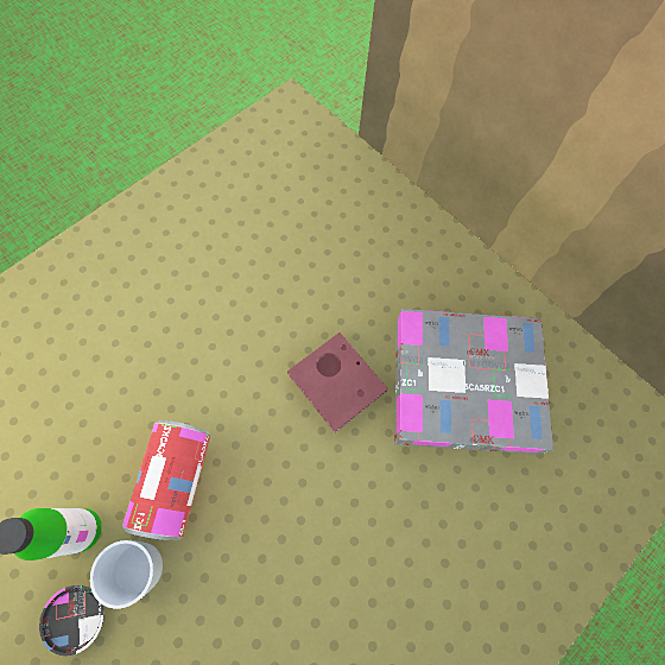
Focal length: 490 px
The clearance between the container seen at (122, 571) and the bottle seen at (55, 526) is 2.6 cm.
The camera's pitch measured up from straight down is 20°.
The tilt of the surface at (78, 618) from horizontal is 0°.
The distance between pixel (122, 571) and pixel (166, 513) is 10.2 cm.
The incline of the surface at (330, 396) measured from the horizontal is 0°.
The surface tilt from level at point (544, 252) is 90°.
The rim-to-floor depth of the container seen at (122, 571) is 4.8 cm.
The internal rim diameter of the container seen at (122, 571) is 5.8 cm.
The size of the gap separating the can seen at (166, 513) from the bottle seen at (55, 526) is 3.7 cm.
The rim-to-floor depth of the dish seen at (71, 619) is 0.9 cm.
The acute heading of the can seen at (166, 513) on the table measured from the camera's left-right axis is 79°.
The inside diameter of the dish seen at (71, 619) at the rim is 6.2 cm.
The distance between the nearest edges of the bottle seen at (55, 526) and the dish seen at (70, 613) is 3.3 cm.
